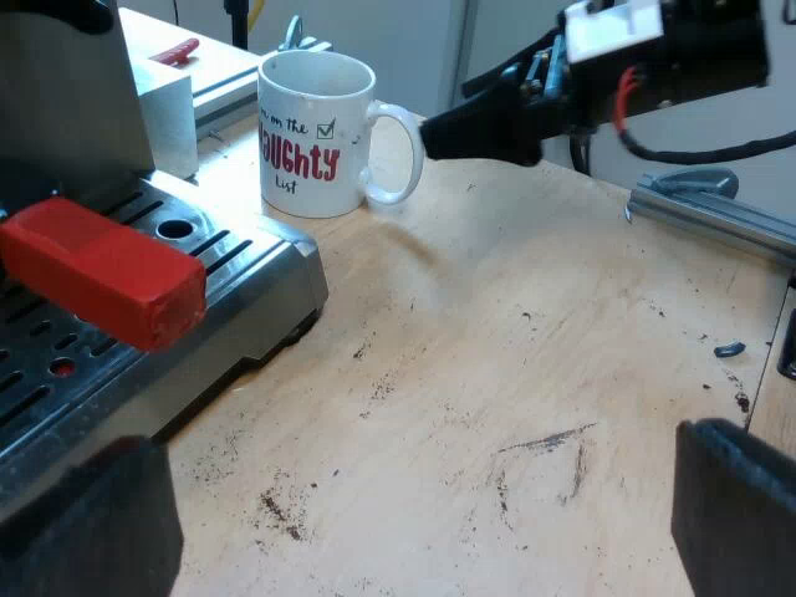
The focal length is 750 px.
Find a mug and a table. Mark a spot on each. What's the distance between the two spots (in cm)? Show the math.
Mug: pixel (311, 137), depth ≈ 51.4 cm
Table: pixel (522, 373), depth ≈ 45.0 cm
Gap in the image plane ≈ 20.6 cm
Depth gap = 51.4 - 45.0 = 6.4 cm
Straight-line distance = √(gap in the image plane² + depth gap²) = √(20.6² + 6.4²) = 21.6 cm
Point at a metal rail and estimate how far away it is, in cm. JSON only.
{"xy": [715, 212], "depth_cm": 60.2}
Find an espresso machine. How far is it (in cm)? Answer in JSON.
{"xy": [69, 106], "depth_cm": 38.9}
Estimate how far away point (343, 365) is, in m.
0.44
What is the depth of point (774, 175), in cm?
122.0
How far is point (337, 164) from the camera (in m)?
0.53
